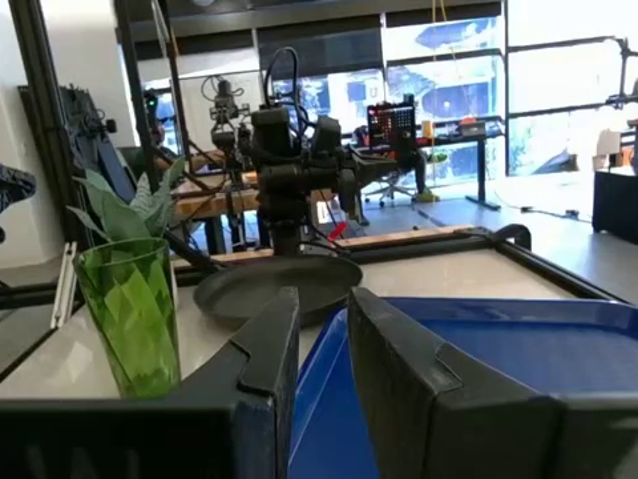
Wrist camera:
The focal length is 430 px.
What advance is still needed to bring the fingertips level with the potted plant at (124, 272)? Roughly 28.1 cm ahead of the tips.
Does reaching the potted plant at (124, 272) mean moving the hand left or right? That's left.
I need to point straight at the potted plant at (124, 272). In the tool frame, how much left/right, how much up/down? It's 17.4 cm to the left and 11.9 cm down in the gripper's frame.
